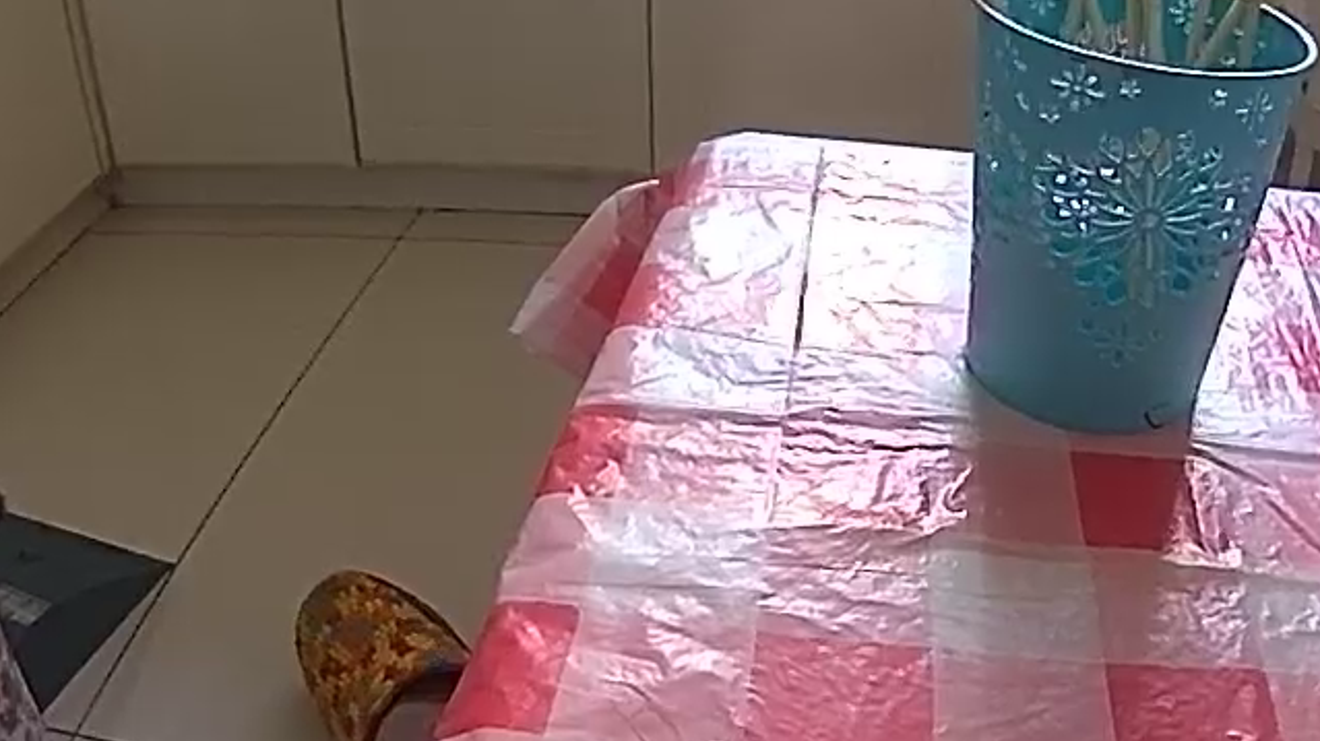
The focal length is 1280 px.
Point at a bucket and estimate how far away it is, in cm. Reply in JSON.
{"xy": [1116, 176], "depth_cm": 41.5}
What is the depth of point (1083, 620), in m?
0.409
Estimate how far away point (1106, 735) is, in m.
0.370
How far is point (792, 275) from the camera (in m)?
0.573
